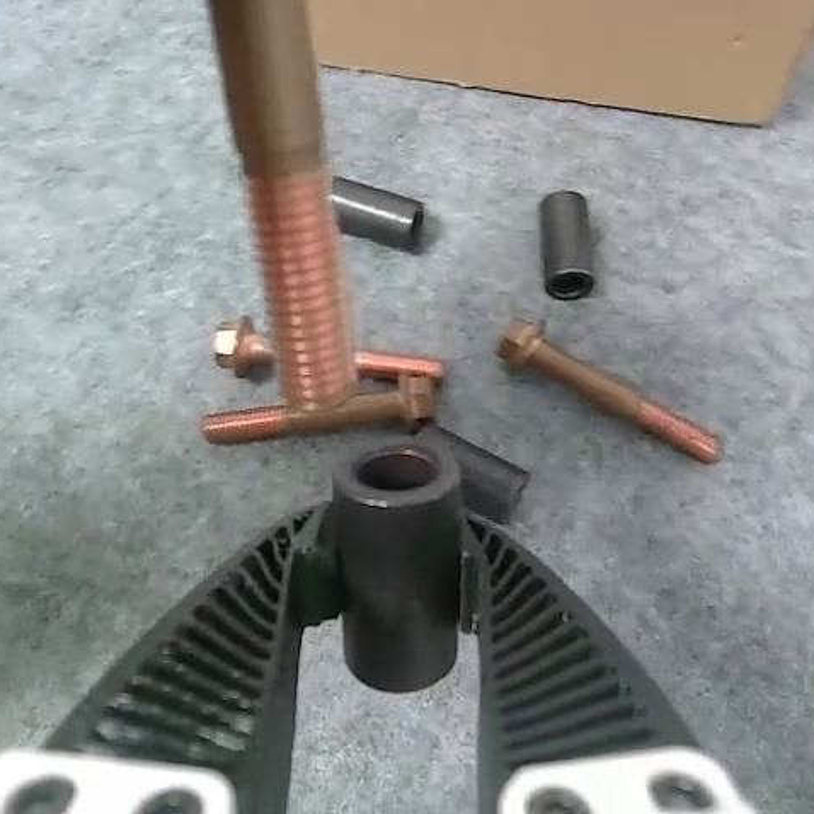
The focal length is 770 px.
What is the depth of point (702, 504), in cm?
23.6
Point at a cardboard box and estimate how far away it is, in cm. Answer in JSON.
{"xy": [705, 57], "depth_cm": 27.2}
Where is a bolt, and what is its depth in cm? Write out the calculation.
Location: (523, 346)
Opposite edges: (503, 337), (718, 440)
Apparent span = √((718 - 503)² + (440 - 337)²) = 238 px
Real span ≈ 7.3 cm
Depth = focal length · real span / apparent span = 770 · 7.3 / 238 = 23.6 cm
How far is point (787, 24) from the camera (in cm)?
25.3
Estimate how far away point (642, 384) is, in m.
0.253
